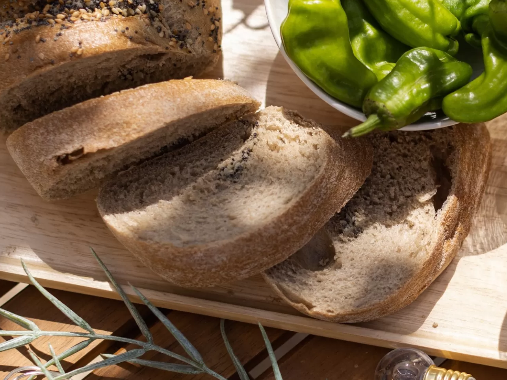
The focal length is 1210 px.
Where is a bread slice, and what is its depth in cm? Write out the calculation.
Location: (233, 197)
Edge pixels: (116, 236), (371, 152)
Size in the image = √((371 - 116)² + (236 - 152)²) = 268 px
Actual size ≈ 11.1 cm
Depth = focal length · actual size / size in the image = 1210 · 11.1 / 268 = 50.1 cm
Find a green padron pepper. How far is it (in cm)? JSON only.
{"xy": [505, 53], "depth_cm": 50.4}
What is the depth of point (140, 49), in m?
0.491
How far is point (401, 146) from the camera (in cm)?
52.6
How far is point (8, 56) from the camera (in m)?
0.487
